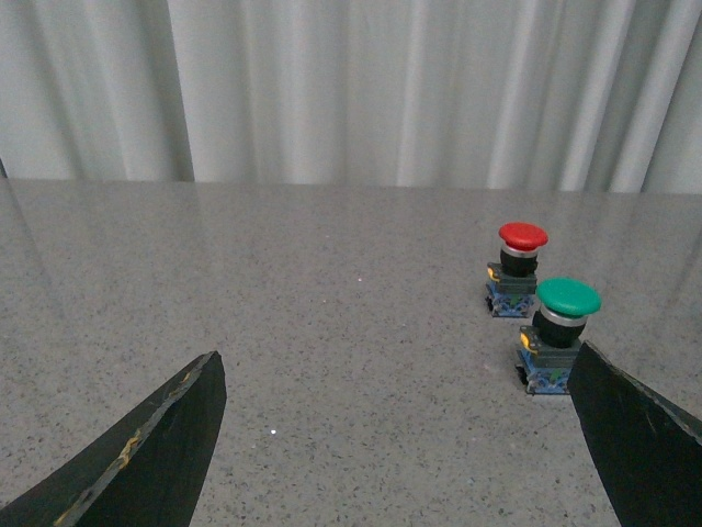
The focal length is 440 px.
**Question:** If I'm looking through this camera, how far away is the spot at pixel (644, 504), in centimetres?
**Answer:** 7.8 centimetres.

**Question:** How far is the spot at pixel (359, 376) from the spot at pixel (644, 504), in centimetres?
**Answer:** 24.3 centimetres.

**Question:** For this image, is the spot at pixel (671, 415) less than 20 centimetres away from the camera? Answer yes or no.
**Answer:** Yes.

